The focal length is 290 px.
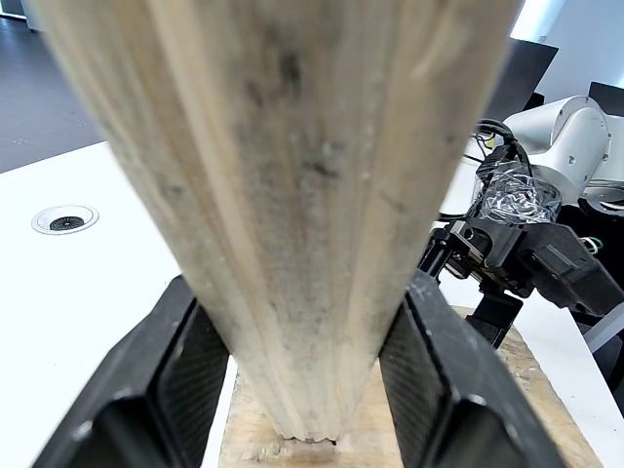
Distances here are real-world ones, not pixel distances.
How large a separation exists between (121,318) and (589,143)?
0.369 m

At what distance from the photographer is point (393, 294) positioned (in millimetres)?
60

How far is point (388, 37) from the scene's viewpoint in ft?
0.109

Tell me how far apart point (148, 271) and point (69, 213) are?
0.120 metres

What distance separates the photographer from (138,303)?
0.240 metres

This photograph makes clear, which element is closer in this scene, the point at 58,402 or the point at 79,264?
the point at 58,402

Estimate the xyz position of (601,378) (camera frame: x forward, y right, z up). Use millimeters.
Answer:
(280, 278, -124)

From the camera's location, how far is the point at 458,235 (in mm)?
194

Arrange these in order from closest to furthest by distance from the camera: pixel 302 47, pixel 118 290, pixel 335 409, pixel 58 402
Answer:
1. pixel 302 47
2. pixel 335 409
3. pixel 58 402
4. pixel 118 290

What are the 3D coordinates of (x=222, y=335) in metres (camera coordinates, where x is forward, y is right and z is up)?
(0.070, -0.021, -0.021)

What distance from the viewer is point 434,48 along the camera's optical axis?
3.4 cm

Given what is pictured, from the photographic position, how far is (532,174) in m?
0.206

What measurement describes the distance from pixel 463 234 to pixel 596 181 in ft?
0.409

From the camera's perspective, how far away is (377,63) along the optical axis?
3.5 cm

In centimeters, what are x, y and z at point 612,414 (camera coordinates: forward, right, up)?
(25.1, 26.2, -14.4)

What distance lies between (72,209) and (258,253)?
1.150ft

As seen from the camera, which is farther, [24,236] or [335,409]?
[24,236]

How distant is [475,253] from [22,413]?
0.292 meters

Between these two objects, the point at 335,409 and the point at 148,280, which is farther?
the point at 148,280

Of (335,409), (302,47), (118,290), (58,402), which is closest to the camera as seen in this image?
(302,47)

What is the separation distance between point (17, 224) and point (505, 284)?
414mm

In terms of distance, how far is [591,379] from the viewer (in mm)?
278

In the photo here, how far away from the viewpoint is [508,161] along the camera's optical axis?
0.208 meters
